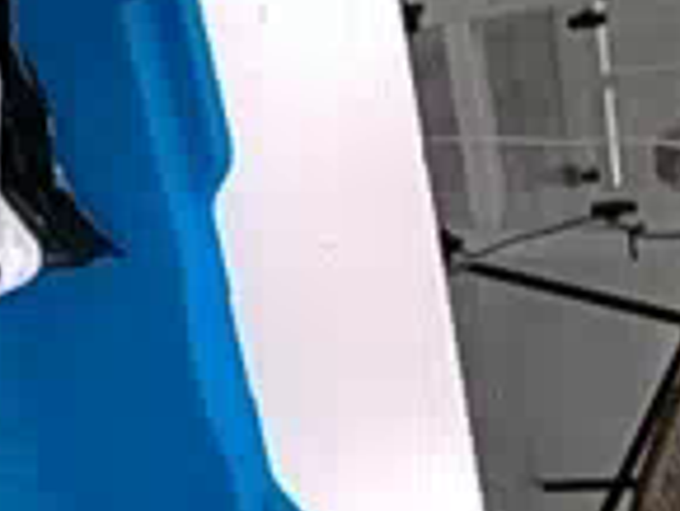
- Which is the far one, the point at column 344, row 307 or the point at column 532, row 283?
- The point at column 532, row 283
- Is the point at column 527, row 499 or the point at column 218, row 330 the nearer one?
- The point at column 218, row 330
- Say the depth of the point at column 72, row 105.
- 22 cm
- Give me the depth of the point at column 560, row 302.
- 222 cm
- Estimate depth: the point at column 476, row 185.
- 120 cm
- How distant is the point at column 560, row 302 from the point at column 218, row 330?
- 204 cm
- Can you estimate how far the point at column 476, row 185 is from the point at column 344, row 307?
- 84 cm
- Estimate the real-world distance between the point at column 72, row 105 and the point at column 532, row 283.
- 167 cm
